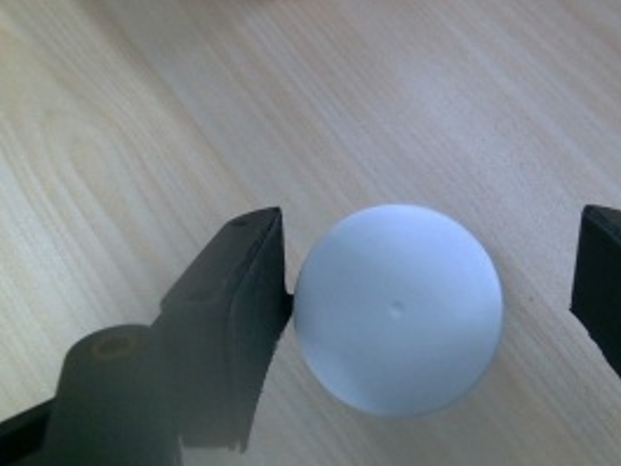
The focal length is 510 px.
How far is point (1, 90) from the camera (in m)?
0.168
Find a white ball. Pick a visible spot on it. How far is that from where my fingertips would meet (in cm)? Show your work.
Where the fingertips would meet: at (425, 241), depth ≈ 11.2 cm
White ball: at (398, 288), depth ≈ 10.4 cm
Ahead = object depth − fingertip depth = 10.4 − 11.2 = -0.8 cm
Right of the fingertips ≈ -0.6 cm
Down from the fingertips ≈ 0.9 cm
Straight-line distance = √(ahead² + right² + down²) = √((-0.8)² + (-0.6)² + 0.9²) = 1.3 cm
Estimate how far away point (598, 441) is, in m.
0.144
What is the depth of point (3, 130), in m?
0.167
